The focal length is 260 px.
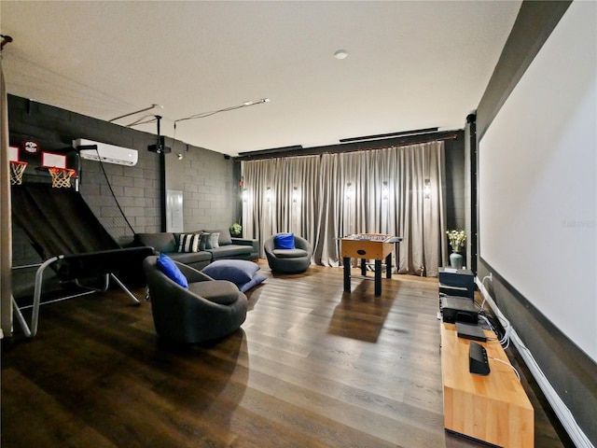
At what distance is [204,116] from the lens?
4.11 metres

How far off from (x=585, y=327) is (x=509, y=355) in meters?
1.31

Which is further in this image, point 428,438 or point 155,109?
point 155,109

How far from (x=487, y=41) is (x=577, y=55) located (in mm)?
1578

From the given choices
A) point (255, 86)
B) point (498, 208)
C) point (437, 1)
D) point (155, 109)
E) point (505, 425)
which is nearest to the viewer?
point (505, 425)

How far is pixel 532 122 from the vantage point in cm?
163

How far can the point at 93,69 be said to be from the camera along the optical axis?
2773 millimetres

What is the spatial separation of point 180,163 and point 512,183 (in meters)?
5.70

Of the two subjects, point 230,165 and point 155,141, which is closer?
point 155,141

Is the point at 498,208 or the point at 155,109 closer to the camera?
the point at 498,208

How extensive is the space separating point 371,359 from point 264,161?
557 centimetres

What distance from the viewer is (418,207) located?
511cm

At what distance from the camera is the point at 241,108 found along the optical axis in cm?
382

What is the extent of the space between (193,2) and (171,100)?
190cm

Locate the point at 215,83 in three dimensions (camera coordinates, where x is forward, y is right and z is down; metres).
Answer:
(3.08, -0.99, -1.68)

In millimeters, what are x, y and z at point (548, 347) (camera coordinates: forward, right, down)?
(1600, 1561, 770)

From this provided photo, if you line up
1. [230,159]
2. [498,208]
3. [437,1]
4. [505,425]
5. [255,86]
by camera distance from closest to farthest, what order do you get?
[505,425] < [437,1] < [498,208] < [255,86] < [230,159]

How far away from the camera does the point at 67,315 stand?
3.05 meters

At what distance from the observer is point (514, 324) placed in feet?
7.30

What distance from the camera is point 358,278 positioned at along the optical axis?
4.60 m

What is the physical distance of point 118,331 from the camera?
2635 millimetres

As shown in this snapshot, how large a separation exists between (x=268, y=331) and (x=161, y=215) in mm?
3887

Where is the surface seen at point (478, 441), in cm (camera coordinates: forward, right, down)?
(136, 95, 116)
